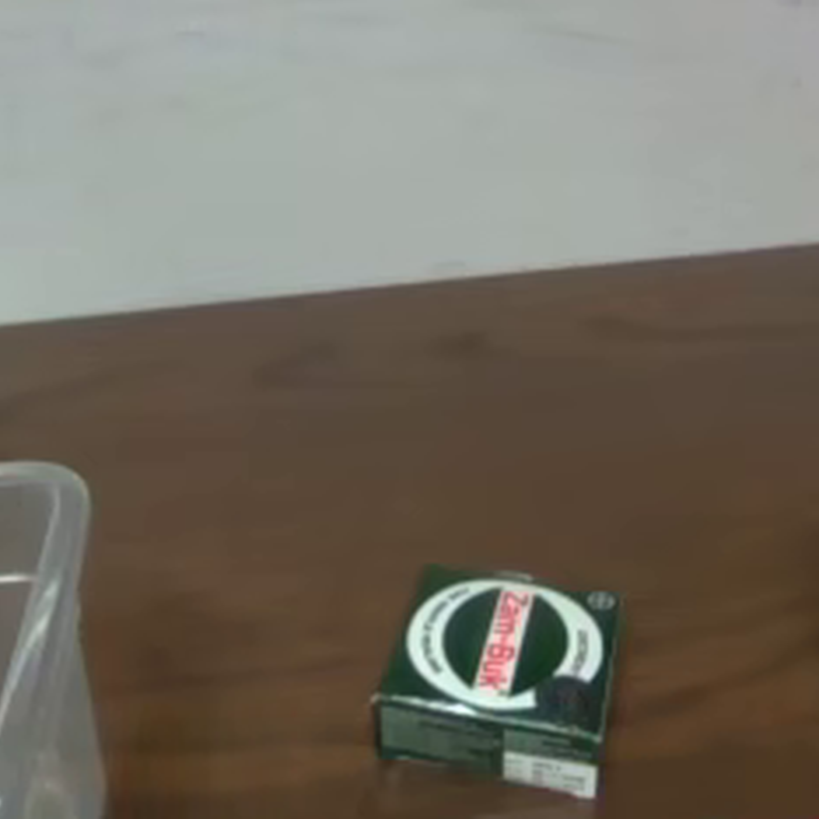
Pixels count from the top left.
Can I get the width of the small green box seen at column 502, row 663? 6 cm
